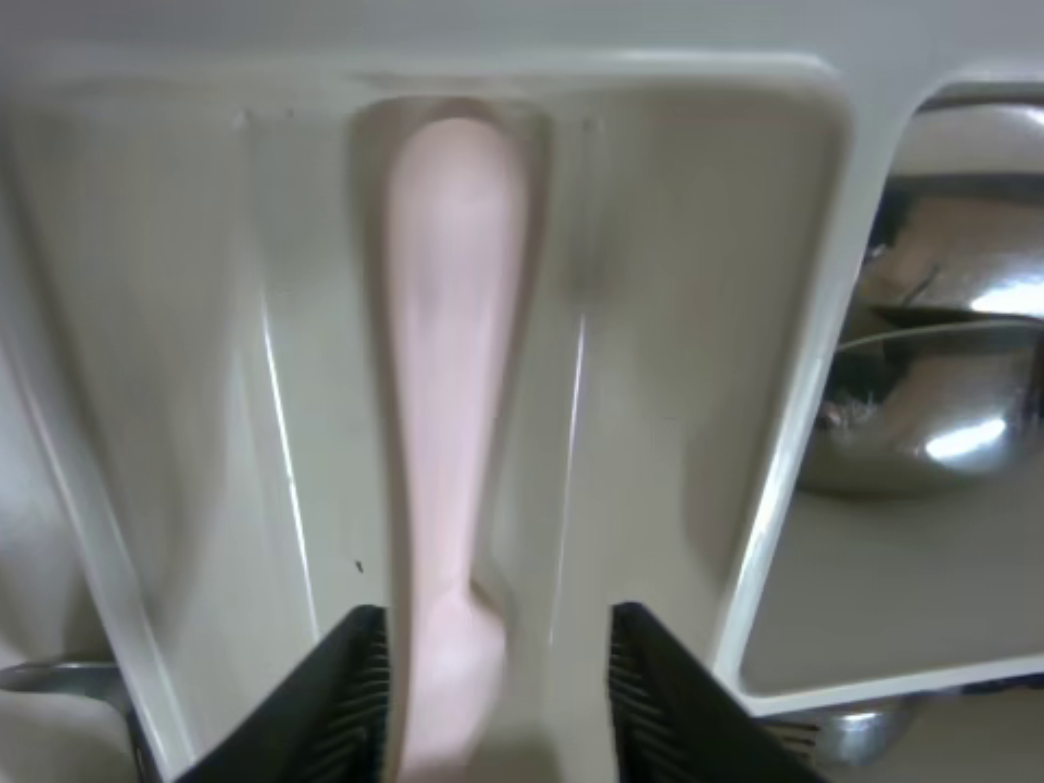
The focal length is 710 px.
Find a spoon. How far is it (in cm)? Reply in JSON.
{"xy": [1027, 229], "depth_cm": 12.3}
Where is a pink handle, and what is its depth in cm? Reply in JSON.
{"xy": [455, 196], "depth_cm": 10.5}
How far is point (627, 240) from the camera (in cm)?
11.5
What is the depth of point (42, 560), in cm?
13.3
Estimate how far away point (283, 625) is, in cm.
15.1
